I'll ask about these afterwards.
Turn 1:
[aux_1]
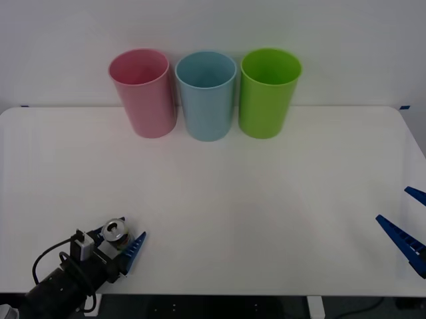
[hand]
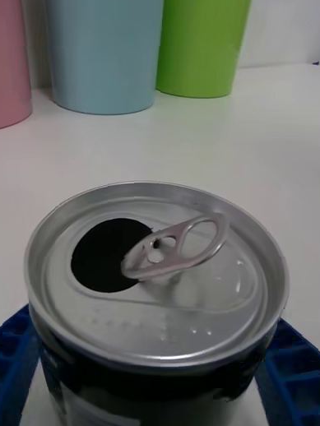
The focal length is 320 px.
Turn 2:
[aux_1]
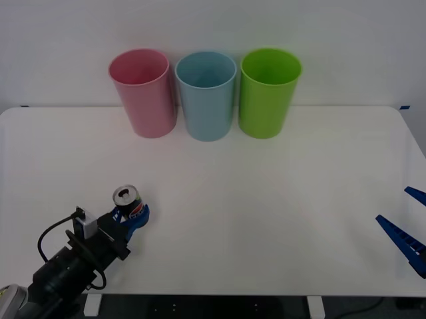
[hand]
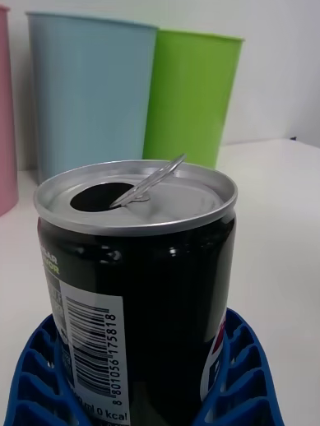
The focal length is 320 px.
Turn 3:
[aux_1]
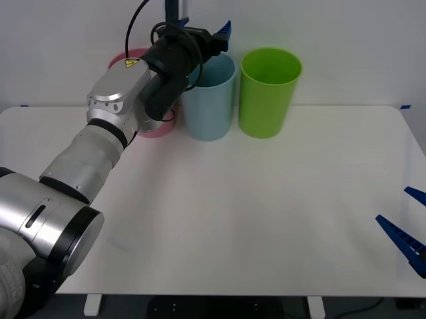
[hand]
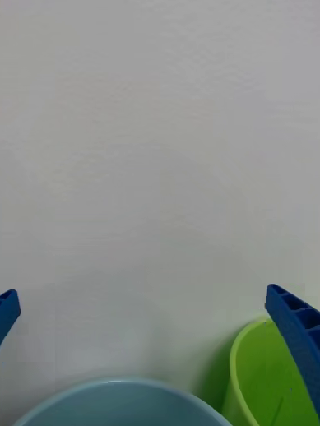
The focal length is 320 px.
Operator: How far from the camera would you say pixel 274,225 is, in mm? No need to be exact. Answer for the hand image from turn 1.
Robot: 250 millimetres
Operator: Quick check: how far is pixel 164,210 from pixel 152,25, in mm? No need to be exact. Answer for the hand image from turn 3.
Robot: 104 millimetres
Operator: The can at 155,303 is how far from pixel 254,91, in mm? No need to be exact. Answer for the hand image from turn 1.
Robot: 582 millimetres
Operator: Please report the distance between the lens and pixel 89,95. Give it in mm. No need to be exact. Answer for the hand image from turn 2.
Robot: 362 millimetres
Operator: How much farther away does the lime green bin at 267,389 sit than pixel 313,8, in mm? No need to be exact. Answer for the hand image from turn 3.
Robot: 129 millimetres
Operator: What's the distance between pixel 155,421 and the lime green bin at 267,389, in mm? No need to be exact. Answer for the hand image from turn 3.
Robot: 150 millimetres
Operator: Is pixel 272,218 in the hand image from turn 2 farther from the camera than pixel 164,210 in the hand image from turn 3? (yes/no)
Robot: Yes
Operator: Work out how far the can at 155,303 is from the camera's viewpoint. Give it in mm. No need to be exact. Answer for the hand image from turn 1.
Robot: 60 millimetres
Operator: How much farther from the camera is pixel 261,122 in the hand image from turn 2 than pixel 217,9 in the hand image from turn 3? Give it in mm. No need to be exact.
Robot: 629 millimetres
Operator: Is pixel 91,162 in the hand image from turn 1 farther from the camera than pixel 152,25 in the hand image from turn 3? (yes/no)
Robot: Yes
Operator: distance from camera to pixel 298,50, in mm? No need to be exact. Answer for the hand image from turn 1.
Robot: 791 millimetres
